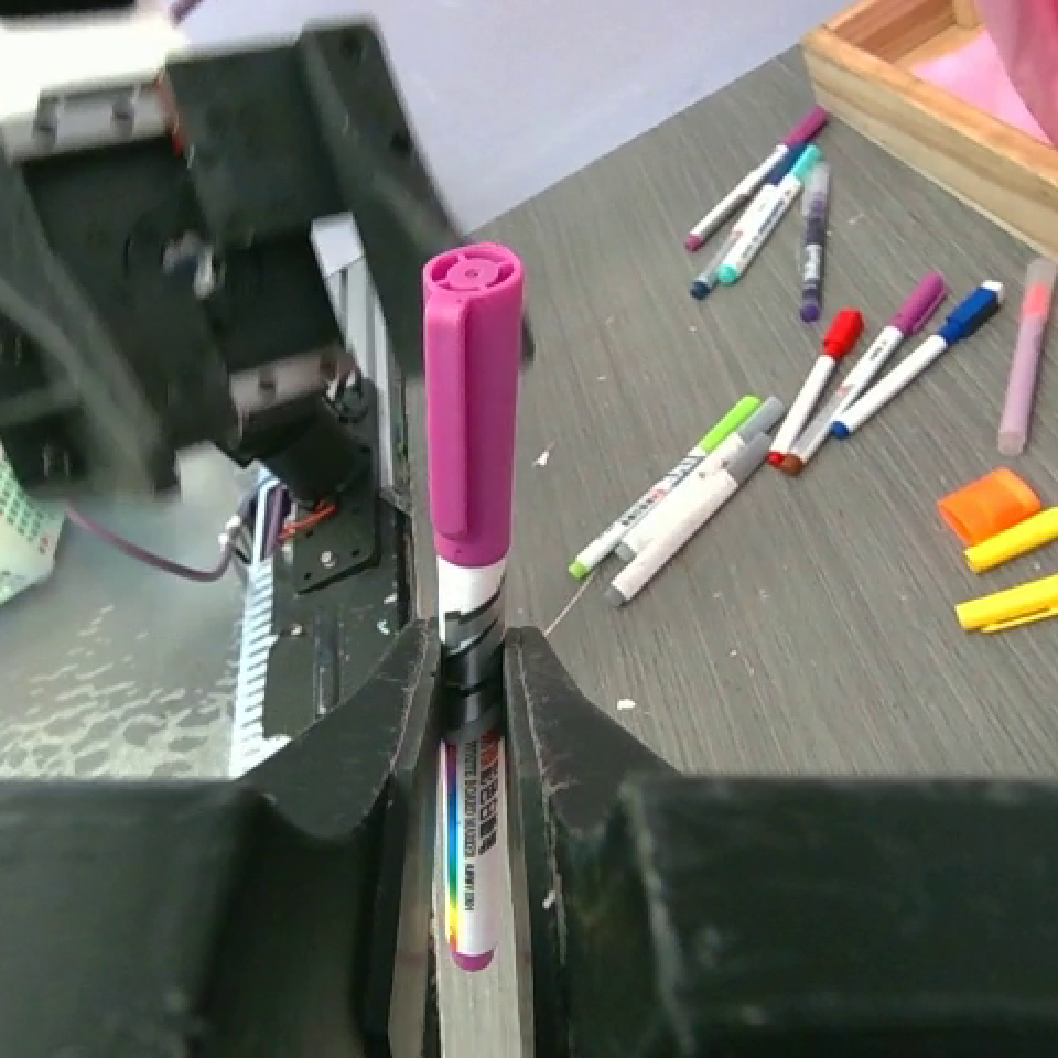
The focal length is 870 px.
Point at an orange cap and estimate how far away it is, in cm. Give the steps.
Location: (986, 508)
Opposite edges: (976, 480), (1003, 531)
Apparent size = sqrt((1003 - 976)^2 + (531 - 480)^2) = 58 px
Physical size ≈ 2.5 cm
Distance = focal length * physical size / apparent size = 870 * 2.5 / 58 = 37.5 cm
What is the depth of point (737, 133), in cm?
65.6
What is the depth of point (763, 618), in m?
0.411
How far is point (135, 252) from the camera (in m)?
0.235
